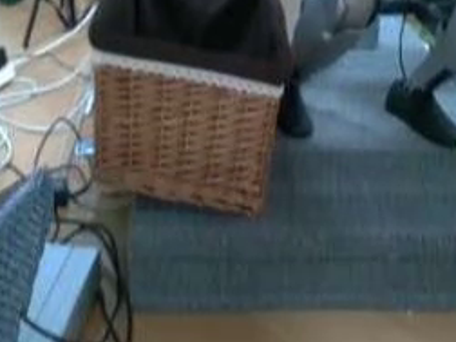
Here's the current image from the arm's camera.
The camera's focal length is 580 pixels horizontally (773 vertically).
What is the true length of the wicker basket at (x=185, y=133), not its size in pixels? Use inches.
11 inches.
